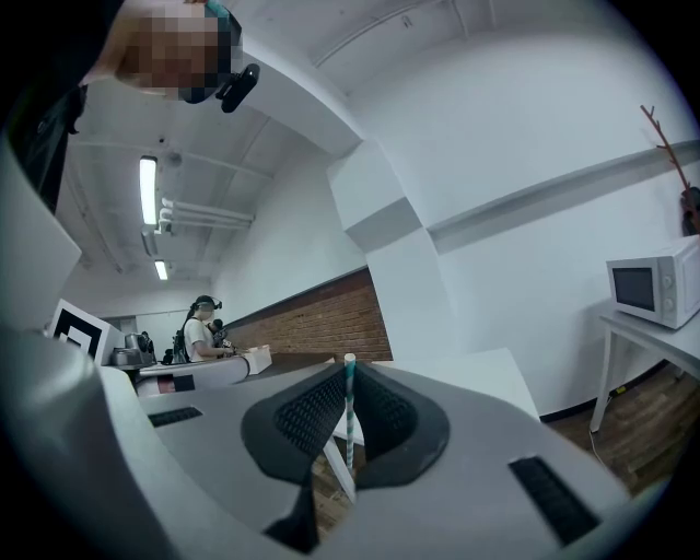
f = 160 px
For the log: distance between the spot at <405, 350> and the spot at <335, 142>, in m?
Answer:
1.35
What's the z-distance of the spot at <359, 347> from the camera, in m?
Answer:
1.33
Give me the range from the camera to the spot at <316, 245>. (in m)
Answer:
1.40
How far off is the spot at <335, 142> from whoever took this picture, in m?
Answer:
0.85
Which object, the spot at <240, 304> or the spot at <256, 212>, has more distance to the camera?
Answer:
spot at <240, 304>
